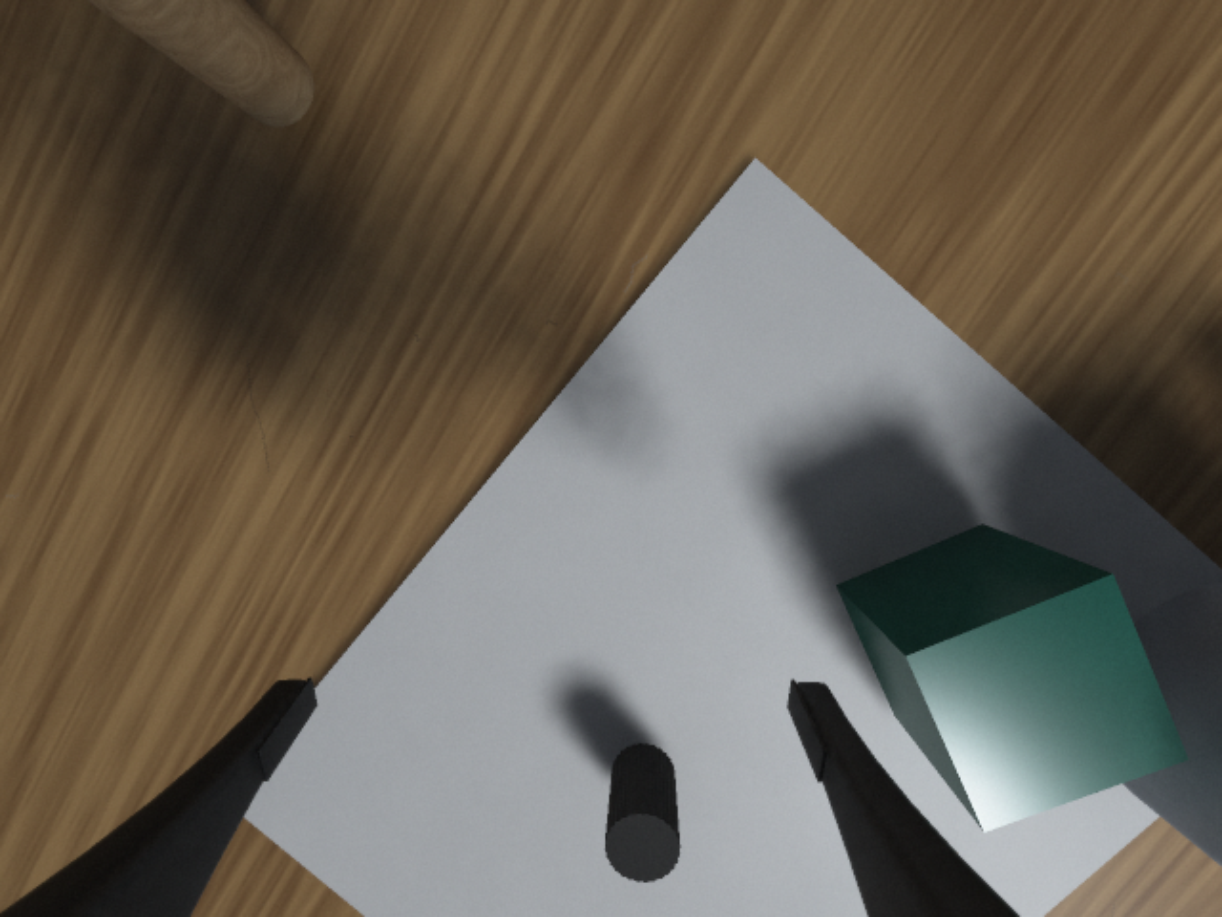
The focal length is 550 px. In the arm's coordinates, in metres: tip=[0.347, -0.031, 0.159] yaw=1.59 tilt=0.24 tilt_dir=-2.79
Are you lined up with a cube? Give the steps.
Cube: at (1012, 673)
Going straight down, the gripper lands at: (587, 584)
Error right in the picture ≈ 0.101 m
Error up in the picture ≈ -0.001 m
Picture right, in the arm's axes = (cos(yaw), sin(yaw)) = (cos(1.59), sin(1.59)) = (-0.019, 1.000)
Picture up, in the arm's axes = (-sin(yaw), cos(yaw)) = (-1.000, -0.019)
Move = error right × picture right + error up × picture up = 0.101 × (-0.019, 1.000) + (-0.001) × (-1.000, -0.019) = (-0.001, 0.101) m
New position = tip + move = (0.347, -0.031) + (-0.001, 0.101) = (0.346, 0.070) m
Length of the move = √((-0.001)² + 0.101²) = 0.101 m
Lined up (within 0.02 m)? 0.101 ≥ 0.02, so no
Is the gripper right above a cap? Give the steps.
Cap: at (642, 814)
Going straight down, the gripper lands at: (587, 584)
Error right in the picture ≈ 0.019 m
Error up in the picture ≈ -0.054 m
Picture right, in the arm's axes = (cos(yaw), sin(yaw)) = (cos(1.59), sin(1.59)) = (-0.019, 1.000)
Picture up, in the arm's axes = (-sin(yaw), cos(yaw)) = (-1.000, -0.019)
Move = error right × picture right + error up × picture up = 0.019 × (-0.019, 1.000) + (-0.054) × (-1.000, -0.019) = (0.054, 0.020) m
New position = tip + move = (0.347, -0.031) + (0.054, 0.020) = (0.401, -0.011) m
Length of the move = √(0.054² + 0.020²) = 0.058 m
Lined up (within 0.02 m)? 0.058 ≥ 0.02, so no
